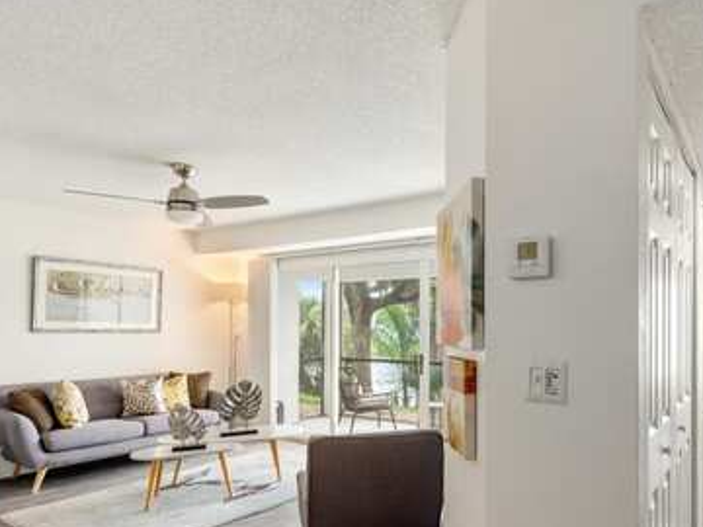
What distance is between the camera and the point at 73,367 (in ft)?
19.2

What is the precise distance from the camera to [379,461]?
2.44 metres

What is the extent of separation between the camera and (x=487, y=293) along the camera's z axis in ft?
4.87

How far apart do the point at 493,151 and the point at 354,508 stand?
5.97 ft

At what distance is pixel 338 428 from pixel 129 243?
3112 mm

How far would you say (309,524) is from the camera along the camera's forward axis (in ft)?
7.94

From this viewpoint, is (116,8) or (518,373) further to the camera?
(116,8)

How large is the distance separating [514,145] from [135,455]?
364 cm

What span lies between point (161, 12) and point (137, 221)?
4.57 meters

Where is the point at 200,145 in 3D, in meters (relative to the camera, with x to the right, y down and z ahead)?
(-0.90, -0.73, 3.69)

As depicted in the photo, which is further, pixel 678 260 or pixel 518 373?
pixel 678 260

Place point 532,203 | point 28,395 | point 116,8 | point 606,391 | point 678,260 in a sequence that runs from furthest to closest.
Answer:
1. point 28,395
2. point 116,8
3. point 678,260
4. point 532,203
5. point 606,391

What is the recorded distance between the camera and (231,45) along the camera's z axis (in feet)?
7.82

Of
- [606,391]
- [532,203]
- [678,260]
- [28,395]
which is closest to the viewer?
[606,391]

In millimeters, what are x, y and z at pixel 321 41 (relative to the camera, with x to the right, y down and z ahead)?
(-87, -885, 2273)

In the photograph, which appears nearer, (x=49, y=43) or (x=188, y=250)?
(x=49, y=43)

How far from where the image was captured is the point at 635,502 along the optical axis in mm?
1108

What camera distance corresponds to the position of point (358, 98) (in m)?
2.79

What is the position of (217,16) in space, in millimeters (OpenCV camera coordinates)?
(-453, -898, 2174)

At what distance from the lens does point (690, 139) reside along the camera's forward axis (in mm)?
2080

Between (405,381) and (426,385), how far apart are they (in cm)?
33

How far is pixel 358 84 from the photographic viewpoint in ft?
8.63
